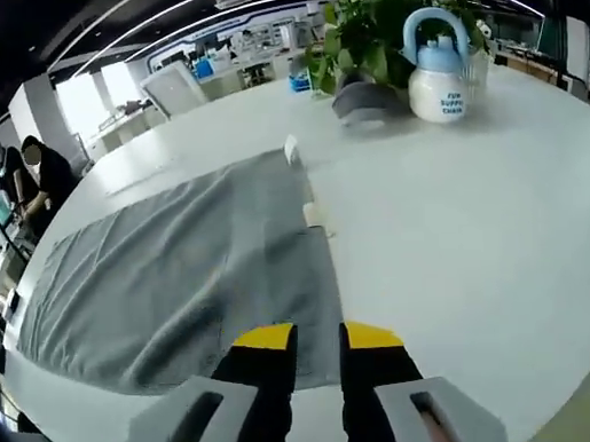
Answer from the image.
deeper object, the grey towel seen at (183, 268) vs the white table seen at (481, 235):
the grey towel
point (502, 166) camera depth:
0.23 meters
point (407, 155) compared to point (151, 385), nearer:
point (151, 385)
nearer the camera, the white watering can seen at (440, 75) or point (142, 320):
point (142, 320)
estimated depth of point (451, 141):
0.30 meters
point (501, 144) distance from viewpoint:
0.27 meters
point (317, 245) camera distance:
0.22 meters
the white watering can seen at (440, 75) / the white table seen at (481, 235) distance:
0.27 meters
